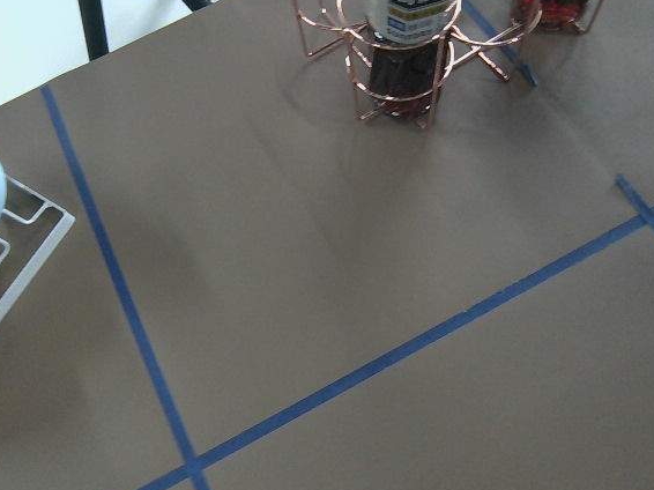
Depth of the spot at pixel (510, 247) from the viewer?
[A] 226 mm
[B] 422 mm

[B]

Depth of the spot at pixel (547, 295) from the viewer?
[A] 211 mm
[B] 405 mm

[B]

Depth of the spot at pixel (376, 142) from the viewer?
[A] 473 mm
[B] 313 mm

[A]

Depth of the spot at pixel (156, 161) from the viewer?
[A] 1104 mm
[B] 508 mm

[B]

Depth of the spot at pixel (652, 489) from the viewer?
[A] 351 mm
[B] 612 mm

[A]

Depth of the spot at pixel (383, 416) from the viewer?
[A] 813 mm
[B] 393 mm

[B]

